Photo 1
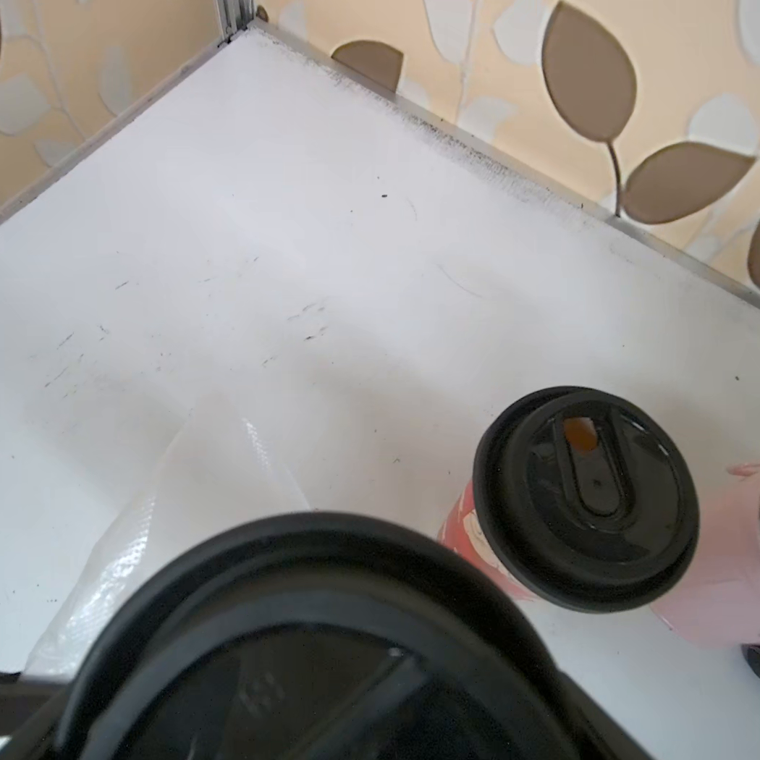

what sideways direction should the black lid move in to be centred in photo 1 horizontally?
left

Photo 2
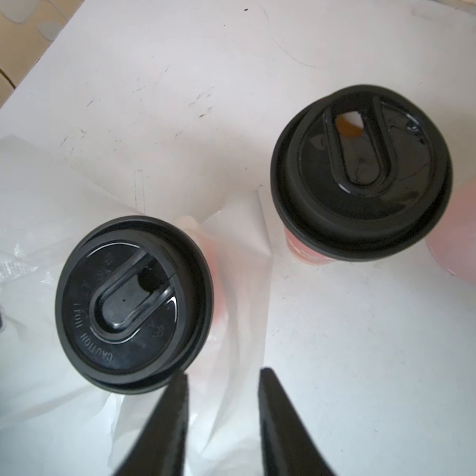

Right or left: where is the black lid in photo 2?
left

